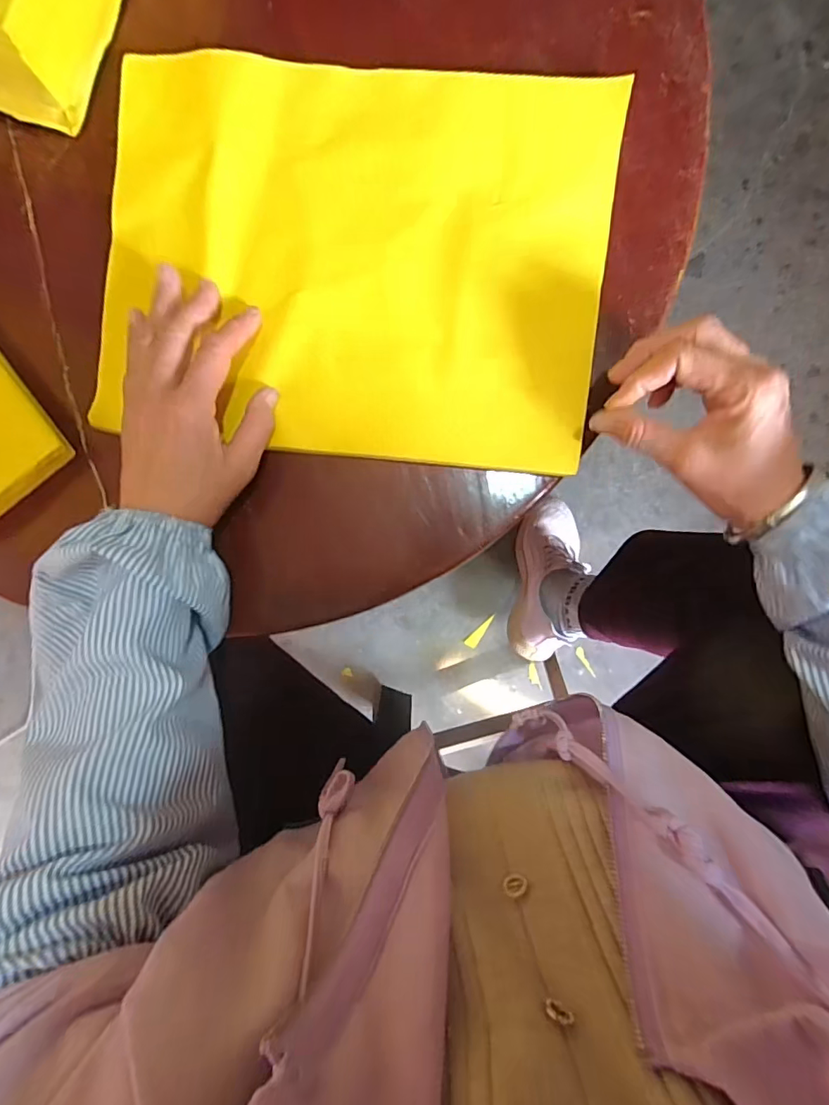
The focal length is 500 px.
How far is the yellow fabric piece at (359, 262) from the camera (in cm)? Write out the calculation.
Opposite edges: (111, 233), (604, 276)
Real size ≈ 35.0 cm
Apparent size = sqrt((604 - 111)^2 + (276 - 233)^2) = 495 px
Depth = focal length * real size / apparent size = 500 * 35.0 / 495 = 35.4 cm
